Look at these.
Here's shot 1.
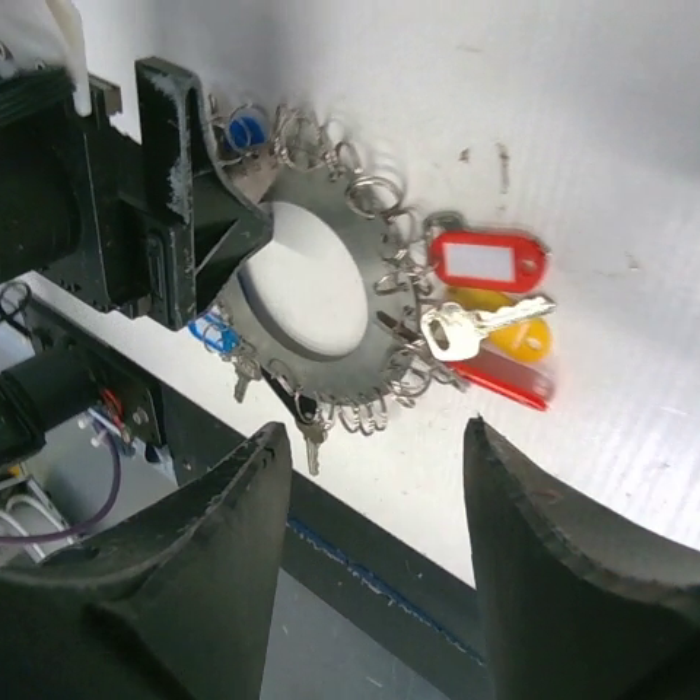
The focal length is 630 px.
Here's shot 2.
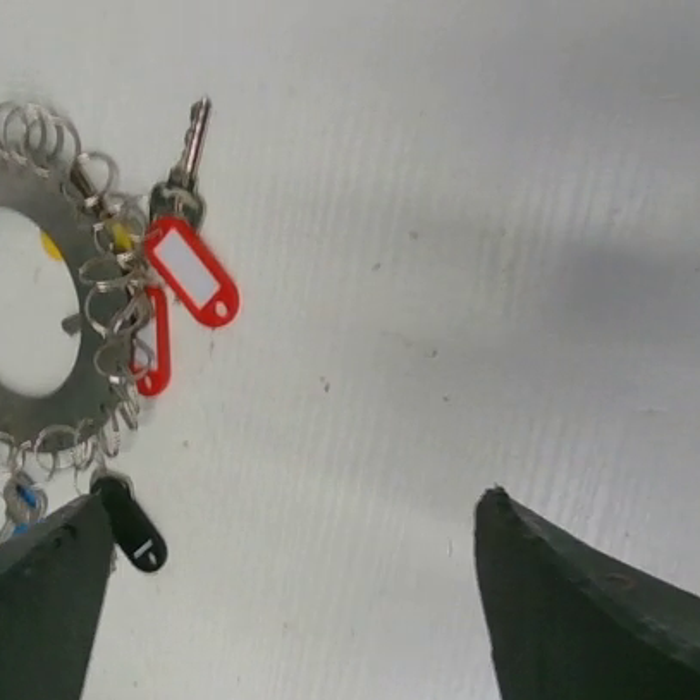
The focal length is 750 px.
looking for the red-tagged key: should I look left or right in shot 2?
Left

